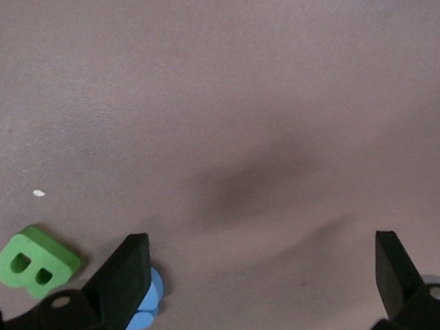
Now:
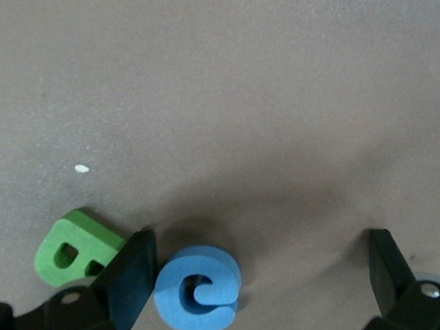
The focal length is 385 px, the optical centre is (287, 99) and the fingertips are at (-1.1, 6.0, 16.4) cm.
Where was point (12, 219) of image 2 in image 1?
out of view
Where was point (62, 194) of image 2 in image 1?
[20, 213]
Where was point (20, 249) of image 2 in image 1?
out of view
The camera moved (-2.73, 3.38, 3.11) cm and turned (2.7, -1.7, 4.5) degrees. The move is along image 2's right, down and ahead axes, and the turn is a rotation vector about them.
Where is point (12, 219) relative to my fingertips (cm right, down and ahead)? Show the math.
Same point in image 1: out of view, so can't triangulate
Estimated depth ≈ 14.7 cm
Right of the camera ≈ -10.7 cm
Down from the camera ≈ 4.6 cm
From the fingertips = (right, down, depth) - fingertips = (-10.7, 4.6, 14.7) - (-1.1, 6.0, 16.4) = (-9.6, -1.4, -1.7) cm
Would the fingertips close on that exact spot? no
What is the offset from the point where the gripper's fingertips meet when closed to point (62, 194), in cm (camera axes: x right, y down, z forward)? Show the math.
Same point in image 1: (20, 213)
Lens distortion: small
With the camera's turn undone = (20, 213) rotated by (-2.7, 1.7, -4.5) degrees = (43, 251)
Parallax in y = 251 - 194 = 57 px
Pixels from centre = 251 - 99 = 152 px
Depth = (focal length · move down - pixels from centre · move ahead) / parallax = (385 · 3.38 - 152 · 3.11) / 57 = (1301.3 - 472.72) / 57 = 828.58 / 57 = 14.5 cm
Right of the camera = (x - centre x) · depth / focal length = (62 - 287) · 14.5 / 385 = -8.5 cm
Down from the camera = (y - centre y) · depth / focal length = (194 - 99) · 14.5 / 385 = 3.6 cm
From the fingertips = (right, down, depth) - fingertips = (-8.5, 3.6, 14.5) - (-1.1, 6.0, 16.4) = (-7.4, -2.4, -1.9) cm
Would the fingertips close on that exact spot? no
